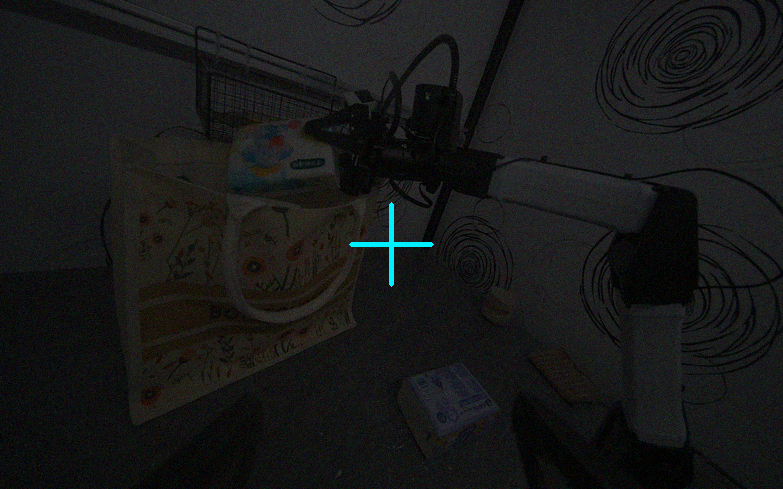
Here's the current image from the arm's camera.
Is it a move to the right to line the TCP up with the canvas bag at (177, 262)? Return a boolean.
False

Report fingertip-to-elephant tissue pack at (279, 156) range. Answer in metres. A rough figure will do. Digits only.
0.34

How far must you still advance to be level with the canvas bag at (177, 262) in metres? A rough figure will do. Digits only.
0.20

